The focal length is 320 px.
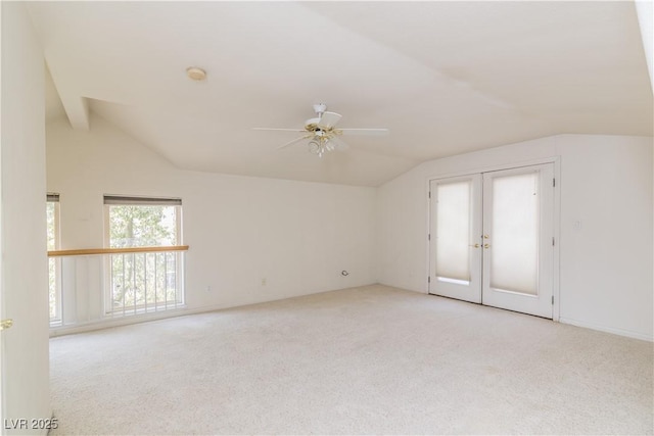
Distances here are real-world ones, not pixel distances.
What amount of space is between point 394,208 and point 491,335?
3.12 metres

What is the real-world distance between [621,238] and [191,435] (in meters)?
4.55

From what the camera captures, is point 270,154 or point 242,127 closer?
point 242,127

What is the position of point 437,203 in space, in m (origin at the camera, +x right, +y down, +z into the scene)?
(1.89, -0.24, 5.48)

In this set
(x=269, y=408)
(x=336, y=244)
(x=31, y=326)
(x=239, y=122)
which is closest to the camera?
(x=31, y=326)

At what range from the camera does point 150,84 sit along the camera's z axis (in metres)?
2.59

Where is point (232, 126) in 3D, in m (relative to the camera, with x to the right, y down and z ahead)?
(-1.10, -1.07, 3.72)

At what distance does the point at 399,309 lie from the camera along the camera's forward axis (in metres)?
4.57

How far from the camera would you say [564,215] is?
398 centimetres

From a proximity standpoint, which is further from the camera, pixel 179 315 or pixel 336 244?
pixel 336 244

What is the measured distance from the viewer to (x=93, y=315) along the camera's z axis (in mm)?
3785

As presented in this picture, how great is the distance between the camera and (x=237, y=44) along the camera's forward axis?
2004 mm

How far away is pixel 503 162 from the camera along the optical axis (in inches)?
179

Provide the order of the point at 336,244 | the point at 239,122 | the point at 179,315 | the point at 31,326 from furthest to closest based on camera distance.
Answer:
the point at 336,244 → the point at 179,315 → the point at 239,122 → the point at 31,326

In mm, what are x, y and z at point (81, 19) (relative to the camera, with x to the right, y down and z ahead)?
(-1381, -1114, 1807)

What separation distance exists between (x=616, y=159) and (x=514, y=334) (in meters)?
2.28

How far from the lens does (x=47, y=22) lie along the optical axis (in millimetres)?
1825

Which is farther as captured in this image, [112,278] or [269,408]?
[112,278]

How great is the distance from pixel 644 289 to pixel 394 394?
3.16 metres

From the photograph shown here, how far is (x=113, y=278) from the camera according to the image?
4.01 m

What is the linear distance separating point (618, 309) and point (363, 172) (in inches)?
150

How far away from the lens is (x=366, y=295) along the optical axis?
550 centimetres

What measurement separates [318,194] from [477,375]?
3.90 meters
